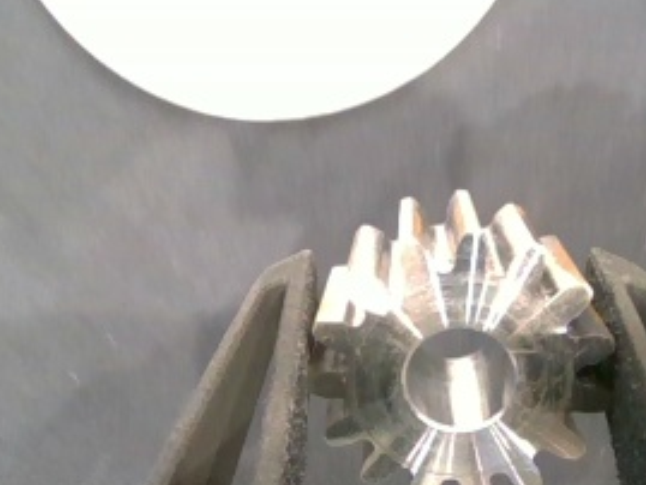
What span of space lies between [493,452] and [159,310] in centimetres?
13.4

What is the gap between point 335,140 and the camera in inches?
8.21

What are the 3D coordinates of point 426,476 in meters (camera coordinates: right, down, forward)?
(0.015, 0.033, 0.108)

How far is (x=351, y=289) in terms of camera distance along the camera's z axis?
0.11m

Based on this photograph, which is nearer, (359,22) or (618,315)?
(618,315)

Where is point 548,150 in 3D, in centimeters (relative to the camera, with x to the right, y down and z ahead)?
(5.9, -2.4, 20.4)

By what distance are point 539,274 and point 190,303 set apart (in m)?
0.13

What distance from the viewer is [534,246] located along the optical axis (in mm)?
106

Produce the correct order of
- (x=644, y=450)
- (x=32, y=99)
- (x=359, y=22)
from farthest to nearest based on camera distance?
(x=32, y=99), (x=359, y=22), (x=644, y=450)

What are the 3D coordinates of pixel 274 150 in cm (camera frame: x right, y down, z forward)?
(-1.2, -2.4, 21.0)

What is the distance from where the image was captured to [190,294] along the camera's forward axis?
218 millimetres

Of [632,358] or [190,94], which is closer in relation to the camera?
[632,358]

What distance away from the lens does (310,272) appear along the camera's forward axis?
0.378 ft

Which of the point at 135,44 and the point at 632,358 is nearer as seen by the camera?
the point at 632,358

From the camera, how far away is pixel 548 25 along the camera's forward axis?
0.20 m

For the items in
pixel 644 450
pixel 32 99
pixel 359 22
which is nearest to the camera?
pixel 644 450

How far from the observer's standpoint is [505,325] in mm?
102

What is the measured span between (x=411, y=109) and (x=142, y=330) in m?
0.10

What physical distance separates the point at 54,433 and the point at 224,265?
0.07 meters

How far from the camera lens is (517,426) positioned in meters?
0.10

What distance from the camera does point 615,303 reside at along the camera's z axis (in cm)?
10.2

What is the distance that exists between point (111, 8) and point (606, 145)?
0.426ft
